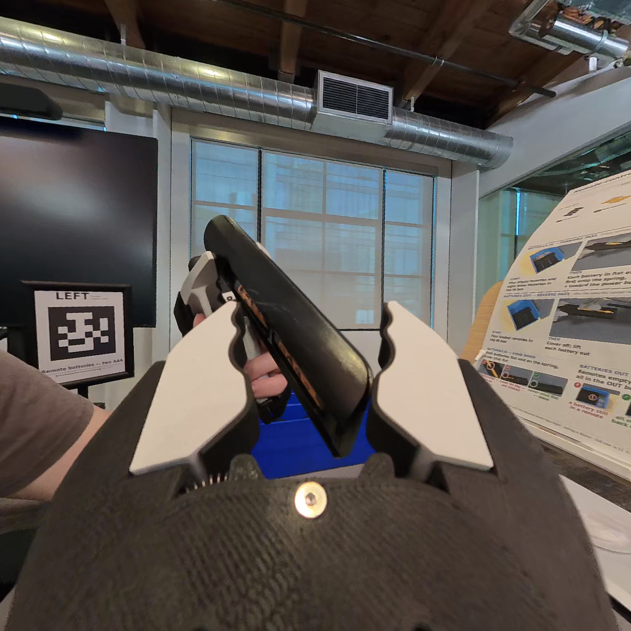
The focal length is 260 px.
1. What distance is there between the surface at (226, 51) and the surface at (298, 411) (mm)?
That's roughly 3339 mm.
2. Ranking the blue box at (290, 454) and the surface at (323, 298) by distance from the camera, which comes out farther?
The surface at (323, 298) is further.
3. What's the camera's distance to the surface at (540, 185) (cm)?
Roughly 358.0 cm from the viewpoint.
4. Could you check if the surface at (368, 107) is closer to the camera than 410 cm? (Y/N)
Y
